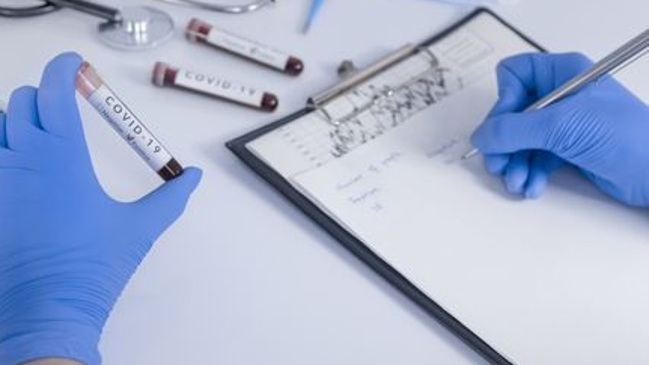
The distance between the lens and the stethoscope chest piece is 99.5cm.
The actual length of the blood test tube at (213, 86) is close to 8.8cm.
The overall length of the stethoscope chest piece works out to 5.4cm.
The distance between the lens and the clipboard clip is 98.6cm.
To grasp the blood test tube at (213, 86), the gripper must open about 1.3cm.
